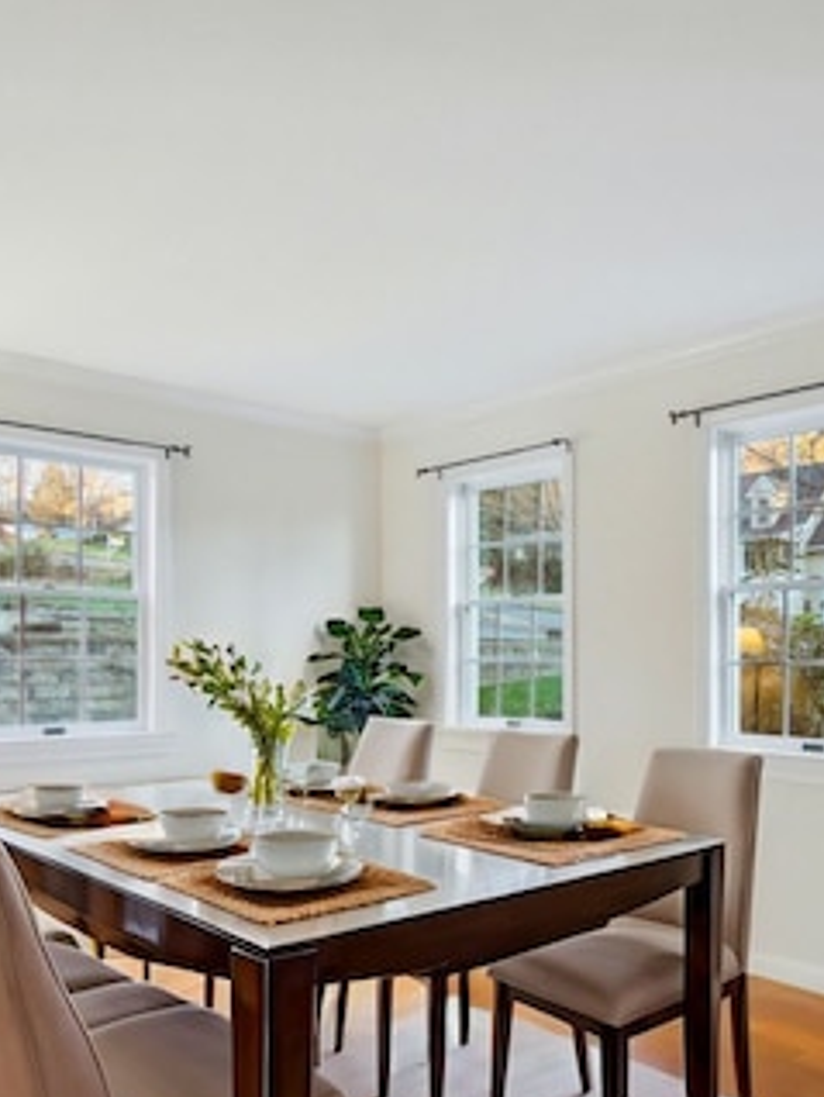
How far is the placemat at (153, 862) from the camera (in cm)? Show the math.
Edge pixels: (72, 848), (214, 866)
Real size ~ 29.4 cm
Size in the image = sqrt((214 - 72)**2 + (866 - 848)**2) = 143 px
Focal length ~ 1000 px
Distance = focal length * real size / size in the image = 1000 * 29.4 / 143 = 205.6 cm
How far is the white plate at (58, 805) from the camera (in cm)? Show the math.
Edge pixels: (8, 803), (108, 803)
Real size ~ 25.0 cm
Size in the image = 108 - 8 = 100 px
Distance = focal length * real size / size in the image = 1000 * 25.0 / 100 = 250.0 cm
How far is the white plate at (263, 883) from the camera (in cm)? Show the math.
Edge pixels: (213, 873), (363, 876)
Real size ~ 27.3 cm
Size in the image = sqrt((363 - 213)**2 + (876 - 873)**2) = 150 px
Distance = focal length * real size / size in the image = 1000 * 27.3 / 150 = 182.0 cm
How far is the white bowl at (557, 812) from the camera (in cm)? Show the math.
Edge pixels: (520, 808), (587, 813)
Real size ~ 15.9 cm
Size in the image = sqrt((587 - 520)**2 + (813 - 808)**2) = 67 px
Distance = focal length * real size / size in the image = 1000 * 15.9 / 67 = 237.3 cm
